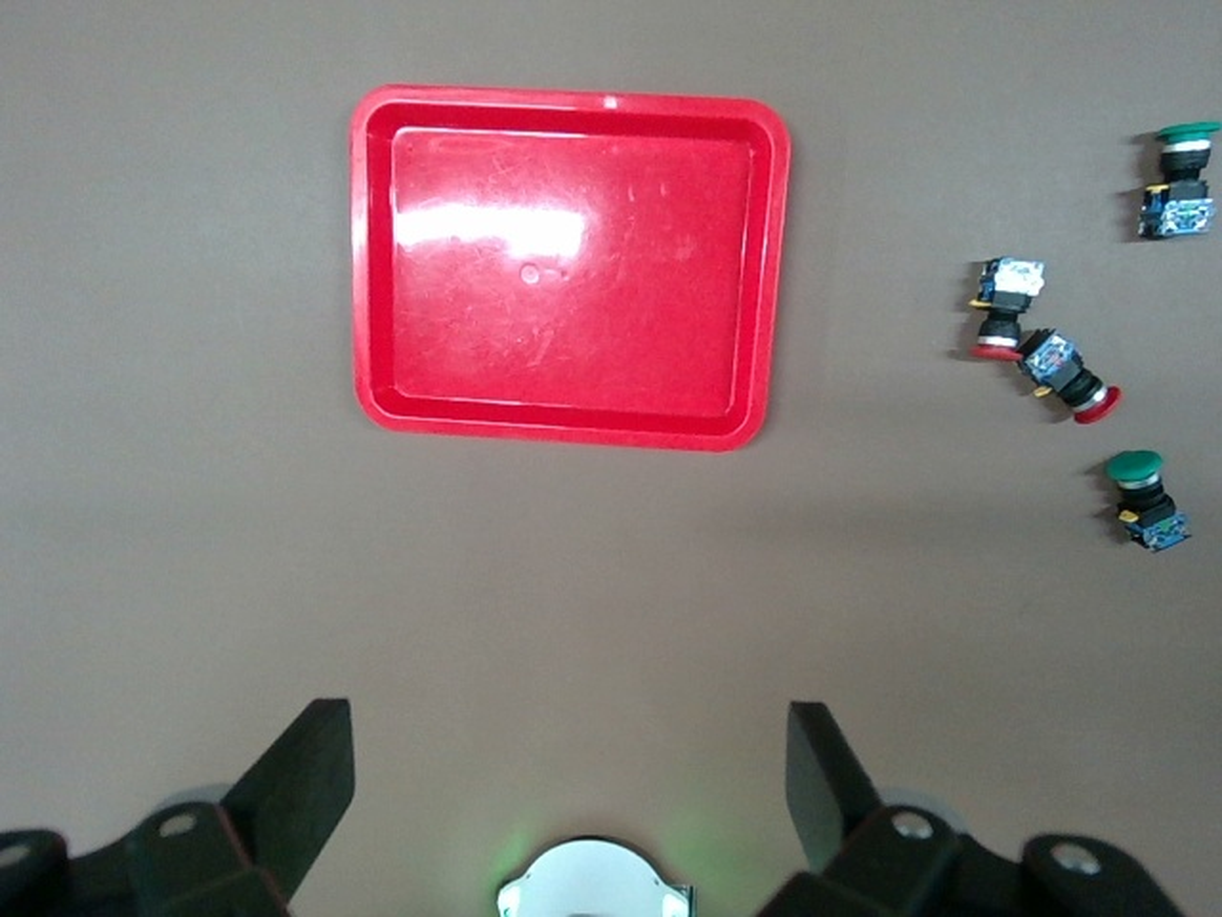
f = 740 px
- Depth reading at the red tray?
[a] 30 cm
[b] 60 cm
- [b]
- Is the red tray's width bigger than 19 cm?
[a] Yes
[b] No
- [a]
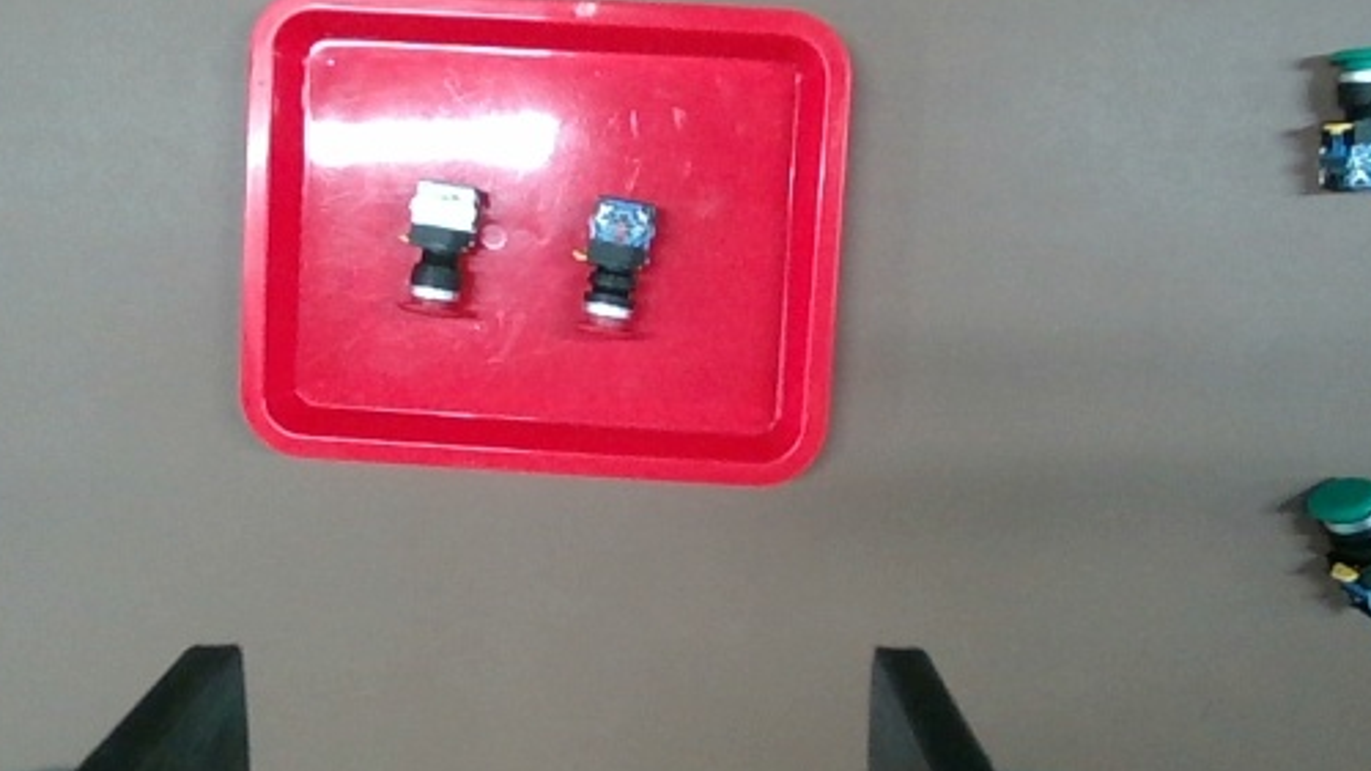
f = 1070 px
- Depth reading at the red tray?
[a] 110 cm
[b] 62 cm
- [b]
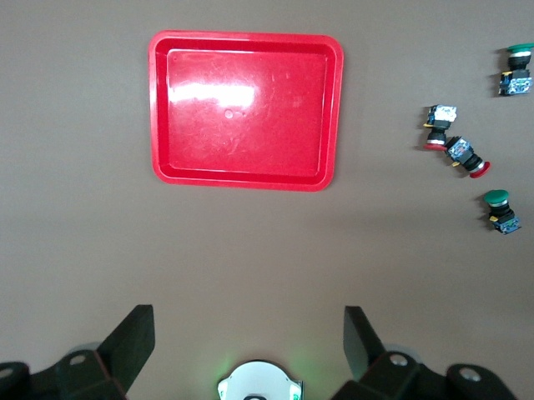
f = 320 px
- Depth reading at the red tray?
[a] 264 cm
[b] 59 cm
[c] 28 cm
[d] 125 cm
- [b]
